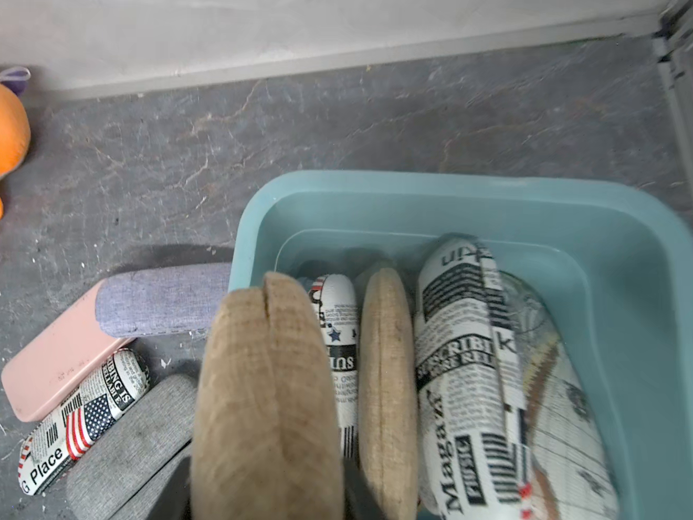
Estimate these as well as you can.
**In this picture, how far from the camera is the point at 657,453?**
19.9cm

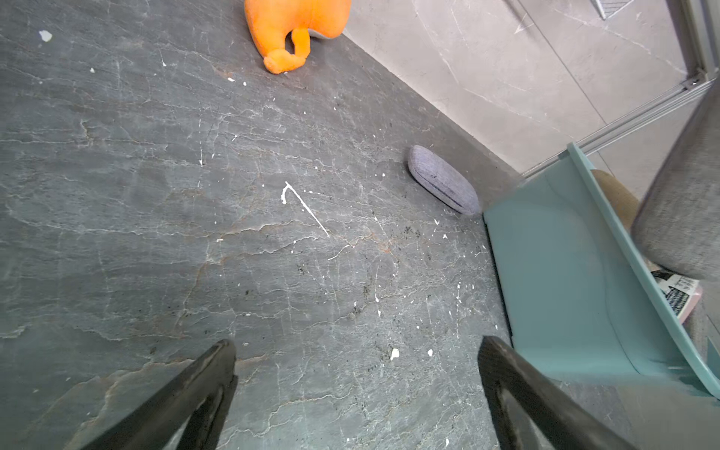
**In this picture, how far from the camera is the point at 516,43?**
54.3cm

